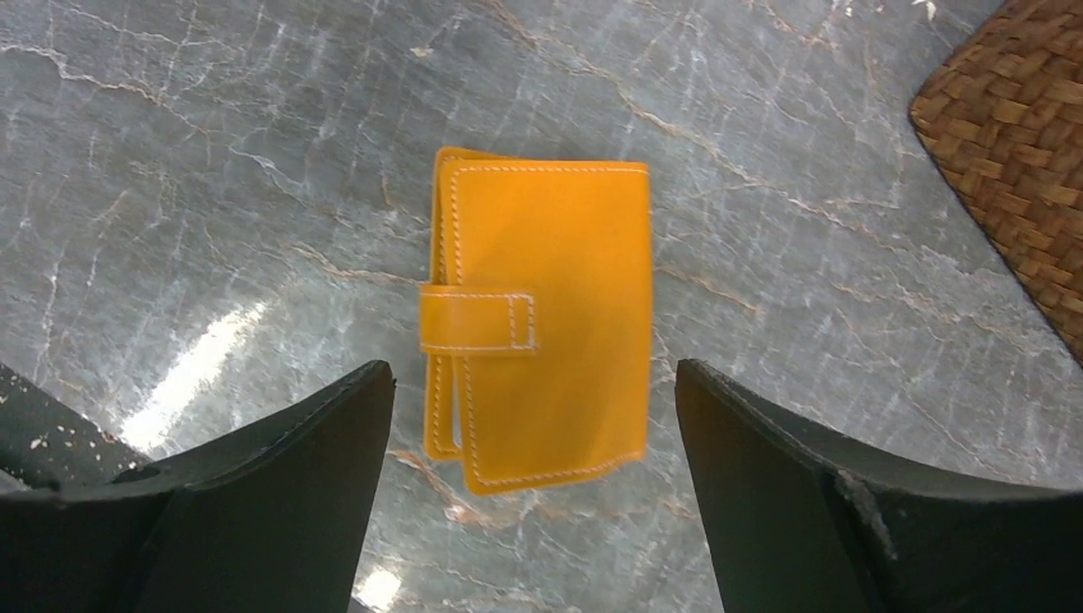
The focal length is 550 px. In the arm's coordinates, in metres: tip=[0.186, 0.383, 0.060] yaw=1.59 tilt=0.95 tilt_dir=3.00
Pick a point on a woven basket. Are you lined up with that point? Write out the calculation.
Woven basket: pixel (998, 102)
Going straight down, the gripper lands at: (519, 367)
Offset right in the image ≈ 0.177 m
Offset up in the image ≈ 0.096 m
Image right, in the arm's axes = (cos(yaw), sin(yaw)) = (cos(1.59), sin(1.59)) = (-0.019, 1.000)
Image up, in the arm's axes = (-sin(yaw), cos(yaw)) = (-1.000, -0.019)
Move = offset right · image right + offset up · image up = 0.177 · (-0.019, 1.000) + 0.096 · (-1.000, -0.019) = (-0.099, 0.175) m
Target = tip + move = (0.186, 0.383) + (-0.099, 0.175) = (0.087, 0.558) m
Length of the move = √((-0.099)² + 0.175²) = 0.201 m
Lined up (within 0.02 m)? 0.201 ≥ 0.02, so no
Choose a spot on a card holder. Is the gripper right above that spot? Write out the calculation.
Card holder: pixel (535, 294)
Going straight down, the gripper lands at: (519, 367)
Offset right in the image ≈ 0.005 m
Offset up in the image ≈ 0.023 m
Image right, in the arm's axes = (cos(yaw), sin(yaw)) = (cos(1.59), sin(1.59)) = (-0.019, 1.000)
Image up, in the arm's axes = (-sin(yaw), cos(yaw)) = (-1.000, -0.019)
Move = offset right · image right + offset up · image up = 0.005 · (-0.019, 1.000) + 0.023 · (-1.000, -0.019) = (-0.023, 0.005) m
Target = tip + move = (0.186, 0.383) + (-0.023, 0.005) = (0.163, 0.388) m
Length of the move = √((-0.023)² + 0.005²) = 0.024 m
Lined up (within 0.02 m)? 0.024 ≥ 0.02, so no
